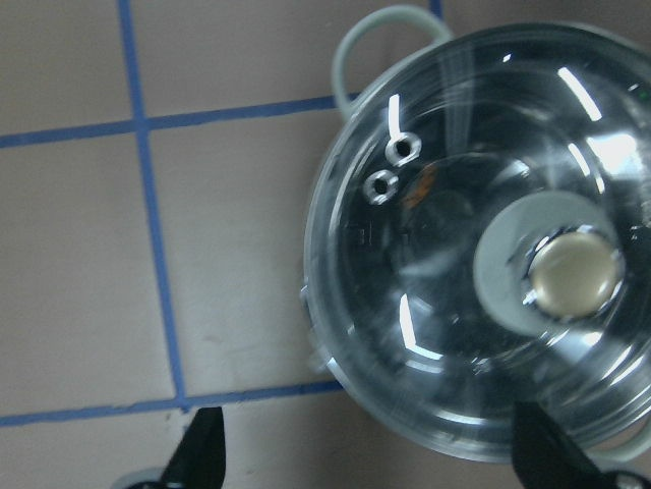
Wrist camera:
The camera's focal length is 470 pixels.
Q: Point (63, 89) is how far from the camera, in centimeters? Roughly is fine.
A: 35 centimeters
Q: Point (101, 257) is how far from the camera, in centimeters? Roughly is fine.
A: 37 centimeters
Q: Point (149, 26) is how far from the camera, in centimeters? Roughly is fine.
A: 35 centimeters
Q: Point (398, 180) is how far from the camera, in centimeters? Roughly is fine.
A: 30 centimeters
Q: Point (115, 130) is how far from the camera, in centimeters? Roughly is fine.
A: 36 centimeters
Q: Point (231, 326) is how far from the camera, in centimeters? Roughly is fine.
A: 38 centimeters
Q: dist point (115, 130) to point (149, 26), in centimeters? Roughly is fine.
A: 8 centimeters
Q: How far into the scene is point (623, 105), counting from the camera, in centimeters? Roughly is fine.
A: 27 centimeters
